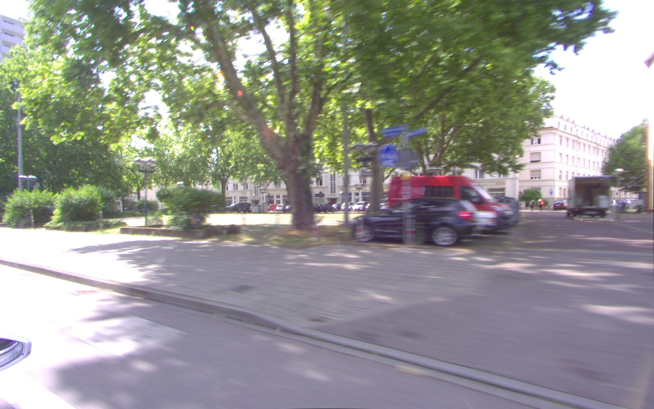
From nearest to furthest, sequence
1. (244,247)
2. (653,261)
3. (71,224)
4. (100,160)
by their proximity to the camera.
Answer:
(653,261) < (244,247) < (71,224) < (100,160)

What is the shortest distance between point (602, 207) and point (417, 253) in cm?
2381

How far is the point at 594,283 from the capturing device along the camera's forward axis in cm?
563

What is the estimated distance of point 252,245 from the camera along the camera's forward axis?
1076cm

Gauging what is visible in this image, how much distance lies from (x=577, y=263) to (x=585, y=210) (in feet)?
87.2

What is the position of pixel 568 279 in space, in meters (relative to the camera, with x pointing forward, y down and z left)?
(5.94, 1.17, -4.29)

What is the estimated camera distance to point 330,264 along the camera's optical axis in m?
7.69

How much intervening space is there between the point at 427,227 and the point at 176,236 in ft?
32.6

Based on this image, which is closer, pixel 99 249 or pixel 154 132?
pixel 99 249

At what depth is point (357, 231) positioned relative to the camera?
36.4ft

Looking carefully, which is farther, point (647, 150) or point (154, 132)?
point (647, 150)

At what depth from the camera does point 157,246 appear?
1122cm

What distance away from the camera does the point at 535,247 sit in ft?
32.6

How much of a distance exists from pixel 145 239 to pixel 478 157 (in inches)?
1016

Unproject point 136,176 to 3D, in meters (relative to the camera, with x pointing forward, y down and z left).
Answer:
(60.23, -5.97, 34.48)

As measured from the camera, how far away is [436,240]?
9.78 m

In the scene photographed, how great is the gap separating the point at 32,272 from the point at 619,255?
14639mm

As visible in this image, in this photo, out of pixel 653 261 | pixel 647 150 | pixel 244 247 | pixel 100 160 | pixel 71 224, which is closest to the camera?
pixel 653 261

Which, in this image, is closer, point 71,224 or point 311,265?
point 311,265

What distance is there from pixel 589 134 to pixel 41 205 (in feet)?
304

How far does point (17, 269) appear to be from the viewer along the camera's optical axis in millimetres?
8782

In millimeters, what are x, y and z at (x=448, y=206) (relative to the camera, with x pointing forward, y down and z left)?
(9780, -116, -3528)

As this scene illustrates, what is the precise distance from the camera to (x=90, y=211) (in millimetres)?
19564
